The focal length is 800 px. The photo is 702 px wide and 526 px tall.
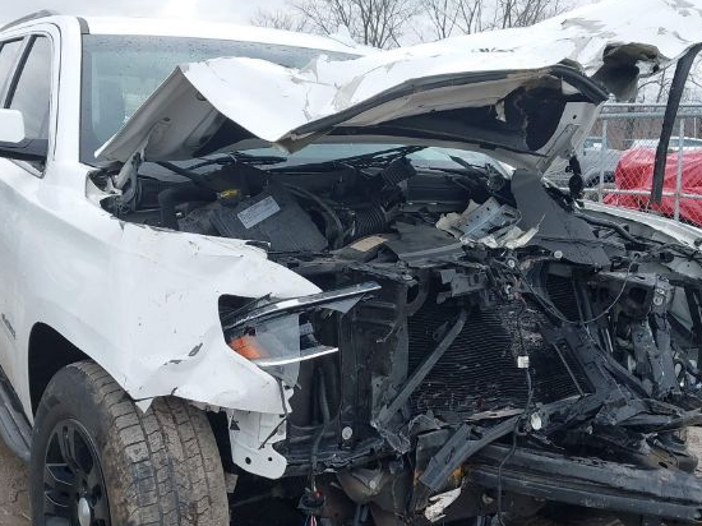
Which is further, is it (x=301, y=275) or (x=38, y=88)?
(x=38, y=88)

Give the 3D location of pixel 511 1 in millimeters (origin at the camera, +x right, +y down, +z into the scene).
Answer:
(5487, -8943, 27586)

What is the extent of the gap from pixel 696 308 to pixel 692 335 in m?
0.11

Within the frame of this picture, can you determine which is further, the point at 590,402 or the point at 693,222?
the point at 693,222

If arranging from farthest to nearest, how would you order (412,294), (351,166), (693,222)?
(693,222) > (351,166) > (412,294)

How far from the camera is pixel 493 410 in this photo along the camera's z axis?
2.58 m

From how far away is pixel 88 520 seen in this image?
94.6 inches

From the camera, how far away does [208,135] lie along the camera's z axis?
104 inches

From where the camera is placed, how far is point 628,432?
9.10ft

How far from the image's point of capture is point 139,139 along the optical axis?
8.59ft

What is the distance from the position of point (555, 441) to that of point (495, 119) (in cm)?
117

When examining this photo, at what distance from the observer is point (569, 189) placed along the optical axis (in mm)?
3508

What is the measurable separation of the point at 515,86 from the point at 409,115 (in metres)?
0.33

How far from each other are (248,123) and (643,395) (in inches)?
66.8

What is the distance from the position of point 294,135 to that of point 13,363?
5.69 feet

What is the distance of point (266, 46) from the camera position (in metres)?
3.67

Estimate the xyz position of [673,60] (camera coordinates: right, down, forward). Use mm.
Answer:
(1064, -668, 2657)

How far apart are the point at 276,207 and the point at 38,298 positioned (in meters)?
0.90

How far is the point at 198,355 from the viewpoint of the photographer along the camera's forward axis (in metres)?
2.06

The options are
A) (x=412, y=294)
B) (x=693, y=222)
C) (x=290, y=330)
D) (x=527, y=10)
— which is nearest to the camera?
(x=290, y=330)

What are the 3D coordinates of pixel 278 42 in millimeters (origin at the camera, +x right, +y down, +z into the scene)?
(-339, -1035, 3783)

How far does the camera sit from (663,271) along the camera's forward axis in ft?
10.0

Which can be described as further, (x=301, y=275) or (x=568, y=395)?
(x=568, y=395)
